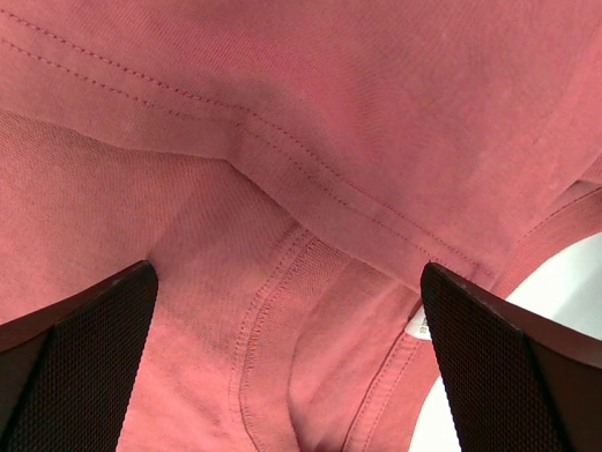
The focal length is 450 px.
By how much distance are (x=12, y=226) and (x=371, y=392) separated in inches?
6.13

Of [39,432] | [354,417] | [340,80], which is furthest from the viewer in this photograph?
[354,417]

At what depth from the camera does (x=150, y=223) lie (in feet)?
0.465

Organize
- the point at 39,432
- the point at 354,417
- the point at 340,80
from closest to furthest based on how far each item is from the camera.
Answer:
the point at 39,432 → the point at 340,80 → the point at 354,417

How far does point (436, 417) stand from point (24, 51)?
0.222m

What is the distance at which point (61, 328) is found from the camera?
9.0cm

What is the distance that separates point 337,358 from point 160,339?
0.239 feet

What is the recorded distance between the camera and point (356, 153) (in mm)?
144

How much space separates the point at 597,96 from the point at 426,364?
0.124 meters

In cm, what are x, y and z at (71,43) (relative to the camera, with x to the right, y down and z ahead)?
(-5.7, -4.5, 10.9)

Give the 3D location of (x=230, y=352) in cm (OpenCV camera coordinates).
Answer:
(-2.7, 4.8, 17.2)

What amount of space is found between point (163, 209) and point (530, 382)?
0.108 metres

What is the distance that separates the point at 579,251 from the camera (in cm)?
19.2

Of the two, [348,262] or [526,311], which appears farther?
[348,262]

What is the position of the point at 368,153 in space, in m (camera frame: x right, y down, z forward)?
(0.022, -0.023, 0.146)

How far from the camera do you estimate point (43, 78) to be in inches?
4.32

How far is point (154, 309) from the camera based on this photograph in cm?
15.5

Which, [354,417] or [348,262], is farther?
[354,417]

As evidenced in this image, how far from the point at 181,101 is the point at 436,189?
9.1 cm

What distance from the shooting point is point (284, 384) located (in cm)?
18.6

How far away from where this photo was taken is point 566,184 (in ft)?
0.551

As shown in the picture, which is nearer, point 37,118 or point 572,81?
point 37,118

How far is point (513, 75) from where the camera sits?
0.146 meters
